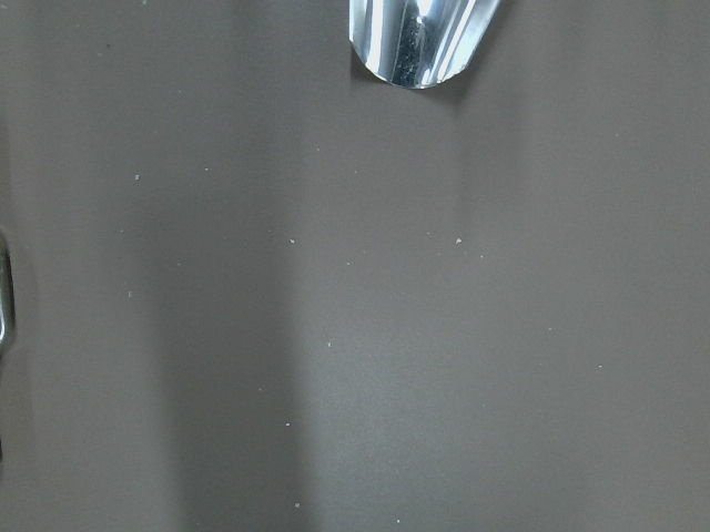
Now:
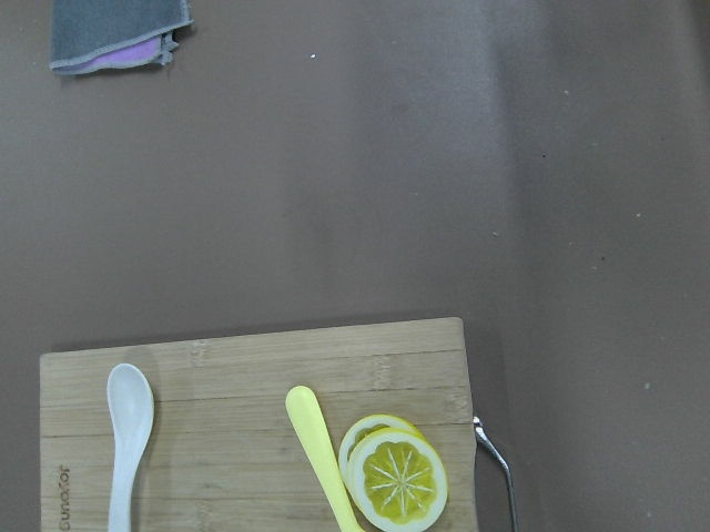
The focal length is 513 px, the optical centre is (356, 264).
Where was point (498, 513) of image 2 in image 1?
out of view
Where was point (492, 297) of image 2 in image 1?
out of view
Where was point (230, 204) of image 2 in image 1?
out of view
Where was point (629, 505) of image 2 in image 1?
[114, 287]
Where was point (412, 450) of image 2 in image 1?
out of view
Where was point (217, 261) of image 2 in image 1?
out of view
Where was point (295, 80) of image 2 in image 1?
out of view
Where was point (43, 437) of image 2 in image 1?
out of view
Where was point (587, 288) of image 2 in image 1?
[89, 76]
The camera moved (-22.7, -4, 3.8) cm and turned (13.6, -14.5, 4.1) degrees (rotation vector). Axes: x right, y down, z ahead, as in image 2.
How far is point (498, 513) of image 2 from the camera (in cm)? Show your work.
Match in image 1: out of view, so can't triangulate
Depth ≈ 31.9 cm
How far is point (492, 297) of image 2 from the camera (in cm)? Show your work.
Match in image 1: out of view, so can't triangulate
Depth ≈ 33.6 cm
